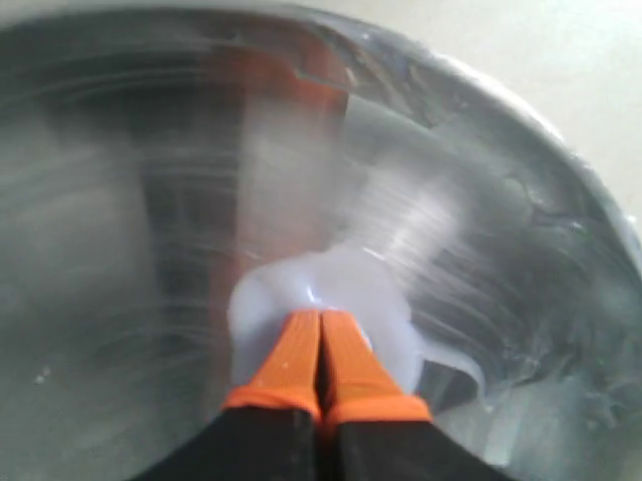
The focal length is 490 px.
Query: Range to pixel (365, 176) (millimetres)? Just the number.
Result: 126
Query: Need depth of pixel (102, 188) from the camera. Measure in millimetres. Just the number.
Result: 111
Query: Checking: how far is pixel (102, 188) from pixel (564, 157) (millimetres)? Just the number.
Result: 123
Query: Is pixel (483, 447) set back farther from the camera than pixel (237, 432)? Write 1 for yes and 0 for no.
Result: 1
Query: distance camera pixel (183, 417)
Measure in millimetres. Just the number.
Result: 125
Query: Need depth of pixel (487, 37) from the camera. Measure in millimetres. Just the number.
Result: 135
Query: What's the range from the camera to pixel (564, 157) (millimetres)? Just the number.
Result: 142
